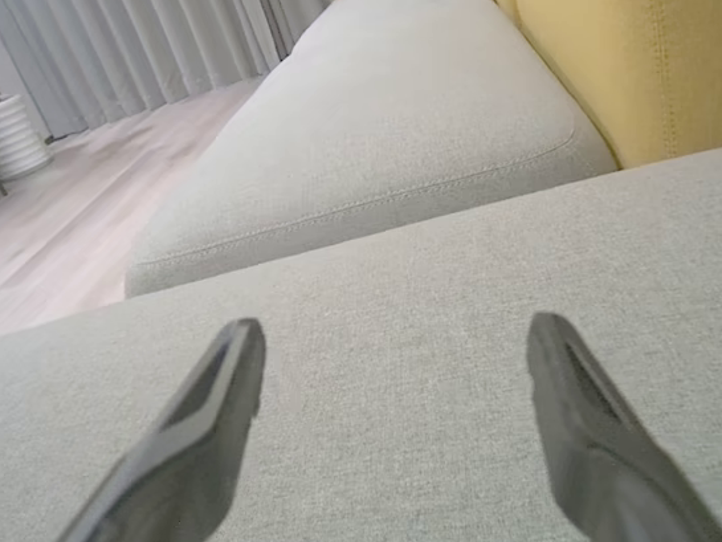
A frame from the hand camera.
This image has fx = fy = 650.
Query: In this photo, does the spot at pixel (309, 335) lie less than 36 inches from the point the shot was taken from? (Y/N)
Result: Y
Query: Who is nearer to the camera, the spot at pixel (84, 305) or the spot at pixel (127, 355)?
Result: The spot at pixel (127, 355)
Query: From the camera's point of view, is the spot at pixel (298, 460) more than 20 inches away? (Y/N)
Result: N
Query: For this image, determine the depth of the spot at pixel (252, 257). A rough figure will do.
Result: 28 inches
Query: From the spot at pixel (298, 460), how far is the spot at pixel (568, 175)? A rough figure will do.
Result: 18 inches
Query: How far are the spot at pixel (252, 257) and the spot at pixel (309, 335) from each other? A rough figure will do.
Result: 13 inches
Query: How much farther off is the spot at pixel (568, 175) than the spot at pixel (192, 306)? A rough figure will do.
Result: 6 inches
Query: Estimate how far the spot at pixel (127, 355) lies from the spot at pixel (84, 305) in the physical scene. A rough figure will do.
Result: 51 inches
